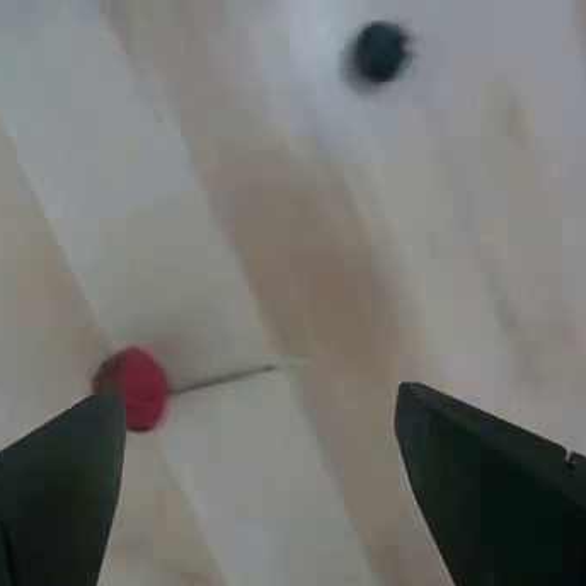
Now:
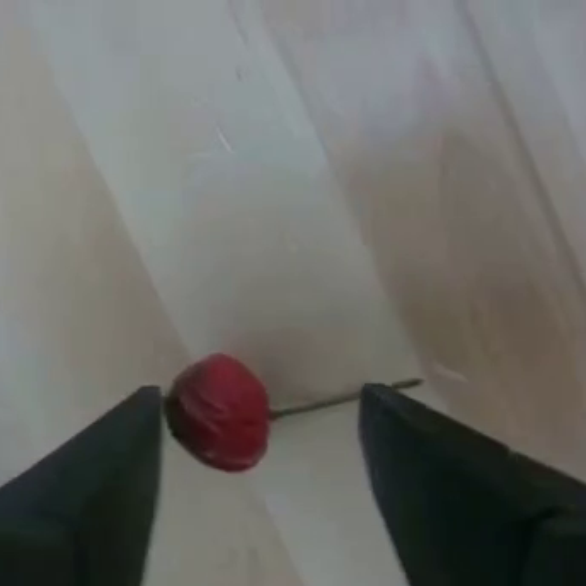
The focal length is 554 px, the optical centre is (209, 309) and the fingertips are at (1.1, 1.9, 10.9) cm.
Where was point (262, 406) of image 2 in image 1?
[164, 385]
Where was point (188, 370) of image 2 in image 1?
[109, 360]
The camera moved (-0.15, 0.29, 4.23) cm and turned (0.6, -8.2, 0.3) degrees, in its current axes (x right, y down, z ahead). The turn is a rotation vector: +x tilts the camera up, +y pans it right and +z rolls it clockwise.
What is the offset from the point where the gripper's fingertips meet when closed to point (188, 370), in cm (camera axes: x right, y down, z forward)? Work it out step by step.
Same point in image 1: (109, 360)
Lens distortion: small
With the camera's turn undone = (109, 360) rotated by (-0.6, 8.2, -0.3) degrees = (190, 365)
Disparity in y = 365 - 370 = -5 px, too small to triangulate
Depth: about 11.5 cm
Right of the camera = (x - centre x) * depth / focal length = (188 - 209) * 11.5 / 554 = -0.4 cm
Down from the camera = (y - centre y) * depth / focal length = (370 - 309) * 11.5 / 554 = 1.3 cm
From the fingertips = (right, down, depth) - fingertips = (-0.4, 1.3, 11.5) - (1.1, 1.9, 10.9) = (-1.5, -0.6, 0.6) cm
Would closing now pinch that exact spot? maybe
